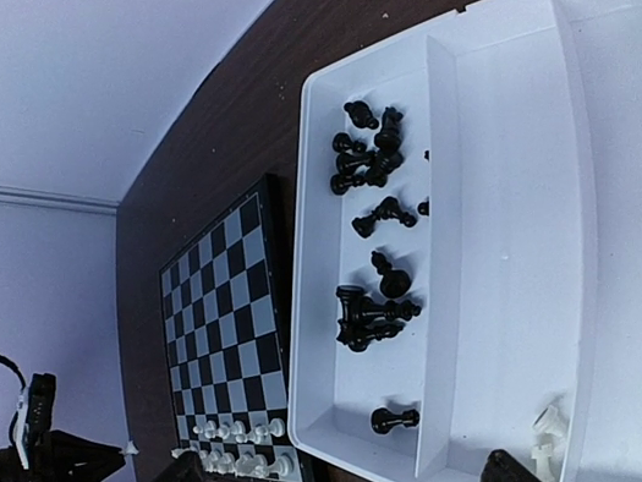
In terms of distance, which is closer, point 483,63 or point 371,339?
point 483,63

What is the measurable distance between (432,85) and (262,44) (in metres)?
0.293

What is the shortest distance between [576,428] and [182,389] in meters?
0.443

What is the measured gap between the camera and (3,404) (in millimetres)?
603

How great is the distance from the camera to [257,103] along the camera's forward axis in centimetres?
43.1

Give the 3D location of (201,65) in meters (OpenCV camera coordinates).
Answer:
(-0.177, -0.258, 0.557)

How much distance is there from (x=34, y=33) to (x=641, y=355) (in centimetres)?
68.5

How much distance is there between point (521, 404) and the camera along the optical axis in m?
0.188

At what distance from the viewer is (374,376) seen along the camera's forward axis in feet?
0.874

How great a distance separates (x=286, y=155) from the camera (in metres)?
0.376

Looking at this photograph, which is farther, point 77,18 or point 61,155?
point 61,155

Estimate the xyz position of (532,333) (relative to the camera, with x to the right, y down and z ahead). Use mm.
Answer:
(108, 47, 190)

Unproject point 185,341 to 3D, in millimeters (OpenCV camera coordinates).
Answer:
(-164, 120, 471)

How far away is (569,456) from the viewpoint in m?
0.143

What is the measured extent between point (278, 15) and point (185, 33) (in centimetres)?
15.2

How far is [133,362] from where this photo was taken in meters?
0.692

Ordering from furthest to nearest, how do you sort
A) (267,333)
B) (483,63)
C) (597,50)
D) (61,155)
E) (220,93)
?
(61,155)
(220,93)
(267,333)
(483,63)
(597,50)

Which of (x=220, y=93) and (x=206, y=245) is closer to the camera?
(x=206, y=245)

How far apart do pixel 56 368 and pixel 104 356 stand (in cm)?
11.1

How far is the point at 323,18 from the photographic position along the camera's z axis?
359mm

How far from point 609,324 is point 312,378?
196 millimetres

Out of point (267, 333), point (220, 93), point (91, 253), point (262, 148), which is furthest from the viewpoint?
point (91, 253)

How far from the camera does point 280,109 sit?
1.288 feet
